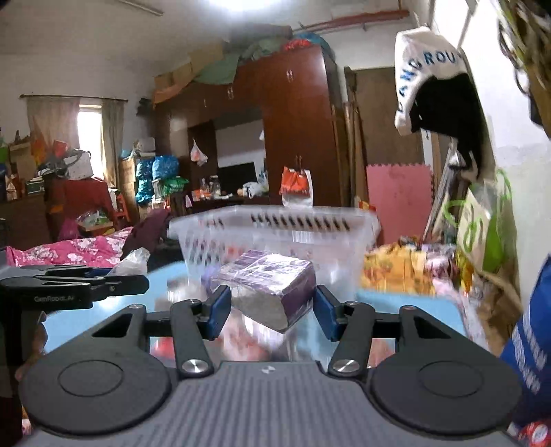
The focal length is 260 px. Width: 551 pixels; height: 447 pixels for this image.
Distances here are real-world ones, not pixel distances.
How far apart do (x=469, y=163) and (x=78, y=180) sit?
3647 millimetres

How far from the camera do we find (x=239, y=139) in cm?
333.0

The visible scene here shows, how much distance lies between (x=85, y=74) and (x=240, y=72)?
2.478m

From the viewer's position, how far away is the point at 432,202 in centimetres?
233.4

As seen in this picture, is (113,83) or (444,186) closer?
(444,186)

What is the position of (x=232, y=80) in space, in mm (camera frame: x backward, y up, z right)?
(-2650, 1779, -472)

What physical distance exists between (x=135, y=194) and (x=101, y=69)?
218.7 centimetres

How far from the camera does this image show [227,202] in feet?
10.283

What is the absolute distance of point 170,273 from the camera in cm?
51.9

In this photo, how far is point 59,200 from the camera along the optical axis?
2226mm

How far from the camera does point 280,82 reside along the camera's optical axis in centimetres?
242.4

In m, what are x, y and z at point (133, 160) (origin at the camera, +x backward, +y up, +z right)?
(-3.227, 1.018, -2.003)

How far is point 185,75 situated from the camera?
301.7cm

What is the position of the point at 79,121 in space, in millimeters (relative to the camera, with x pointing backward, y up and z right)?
(-2719, 1597, -2824)

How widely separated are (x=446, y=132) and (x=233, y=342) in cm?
125.5

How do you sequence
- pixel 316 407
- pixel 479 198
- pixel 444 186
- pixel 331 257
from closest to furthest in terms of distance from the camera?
pixel 316 407 → pixel 331 257 → pixel 479 198 → pixel 444 186

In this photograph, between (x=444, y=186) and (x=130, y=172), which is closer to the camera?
(x=444, y=186)

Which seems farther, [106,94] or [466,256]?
[106,94]

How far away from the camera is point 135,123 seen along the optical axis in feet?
11.417

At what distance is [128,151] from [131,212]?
3.076 ft

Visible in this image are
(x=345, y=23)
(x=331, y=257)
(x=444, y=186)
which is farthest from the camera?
(x=345, y=23)

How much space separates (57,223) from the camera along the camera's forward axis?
87.54 inches

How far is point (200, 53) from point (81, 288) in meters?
3.742
